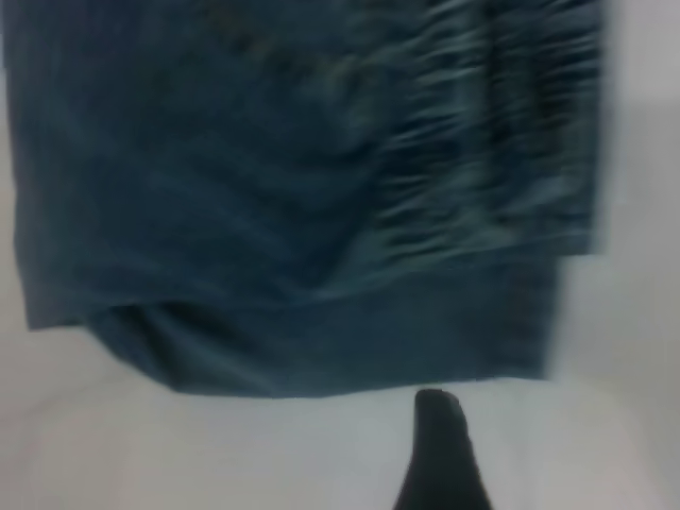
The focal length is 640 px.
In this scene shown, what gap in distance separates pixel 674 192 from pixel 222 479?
0.850ft

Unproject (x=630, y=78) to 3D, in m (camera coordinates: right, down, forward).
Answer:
(0.129, -0.080, 0.284)

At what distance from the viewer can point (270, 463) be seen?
333 mm

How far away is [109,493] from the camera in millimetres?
359

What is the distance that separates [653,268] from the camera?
0.949 ft

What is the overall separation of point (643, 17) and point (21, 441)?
1.265 feet

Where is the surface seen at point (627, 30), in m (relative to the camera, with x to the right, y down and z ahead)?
(0.127, -0.100, 0.283)

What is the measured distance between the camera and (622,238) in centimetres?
29.1

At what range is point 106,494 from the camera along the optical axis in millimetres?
360

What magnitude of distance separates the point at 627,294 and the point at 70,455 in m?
0.30

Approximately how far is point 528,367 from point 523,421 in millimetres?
29

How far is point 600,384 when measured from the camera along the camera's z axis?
299 millimetres

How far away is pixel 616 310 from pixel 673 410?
2.01 inches

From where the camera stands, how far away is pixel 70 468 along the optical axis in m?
0.36

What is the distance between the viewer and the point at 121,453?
14.07 inches

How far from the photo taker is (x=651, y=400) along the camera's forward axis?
29.4 centimetres

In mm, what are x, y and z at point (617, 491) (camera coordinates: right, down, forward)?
(131, 107, 302)

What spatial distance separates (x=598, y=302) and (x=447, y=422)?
213 millimetres
